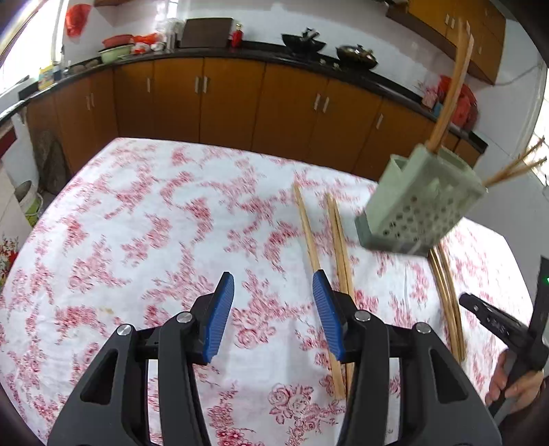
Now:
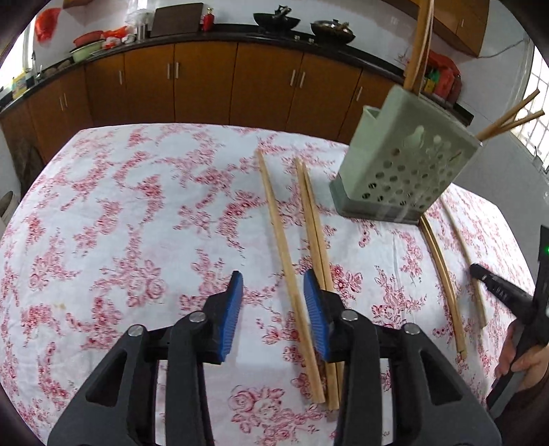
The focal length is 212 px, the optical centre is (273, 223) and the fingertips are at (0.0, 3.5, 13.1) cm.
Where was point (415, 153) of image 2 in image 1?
[429, 200]
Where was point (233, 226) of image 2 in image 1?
[276, 252]
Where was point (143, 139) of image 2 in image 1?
[187, 159]
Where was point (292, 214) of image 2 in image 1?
[324, 245]
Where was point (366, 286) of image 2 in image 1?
[381, 308]
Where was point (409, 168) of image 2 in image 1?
[423, 211]
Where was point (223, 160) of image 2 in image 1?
[265, 190]
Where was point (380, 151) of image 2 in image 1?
[402, 198]
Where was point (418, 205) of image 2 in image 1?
[429, 241]
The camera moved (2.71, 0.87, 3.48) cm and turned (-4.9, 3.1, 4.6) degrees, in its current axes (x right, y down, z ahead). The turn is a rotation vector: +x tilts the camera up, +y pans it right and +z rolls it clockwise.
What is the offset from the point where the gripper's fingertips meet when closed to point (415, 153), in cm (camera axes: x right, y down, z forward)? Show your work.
Same point in image 1: (429, 200)
Lens distortion: too large to triangulate
Depth ≈ 14.8 cm
Right of the camera ≈ 12.4 cm
Down from the camera ≈ -6.1 cm
Offset = (right, down, depth) - fingertips = (12.4, -6.1, 14.8) - (0.0, 3.5, 13.1) = (12.4, -9.6, 1.7) cm
Between the fingers? no
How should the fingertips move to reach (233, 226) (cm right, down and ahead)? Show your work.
Same point in image 1: (276, 252)
Lens distortion: small
With the camera's turn undone = (276, 252) rotated by (4.9, -3.1, -4.6) degrees = (266, 234)
Shift in x = 266 - 233 = 33 px
Pixels from centre = 266 - 273 = -7 px
Depth = (focal length × move right - pixels from centre × move ahead) / shift = (212 × 2.71 - (-7) × 3.48) / 33 = (574.52 - (-24.36)) / 33 = 598.88 / 33 = 18.1 cm
Right of the camera = (x - centre x) × depth / focal length = (233 - 273) × 18.1 / 212 = -3.4 cm
Down from the camera = (y - centre y) × depth / focal length = (226 - 223) × 18.1 / 212 = 0.3 cm
Offset = (right, down, depth) - fingertips = (-3.4, 0.3, 18.1) - (0.0, 3.5, 13.1) = (-3.4, -3.2, 5.0) cm
Between the fingers? no
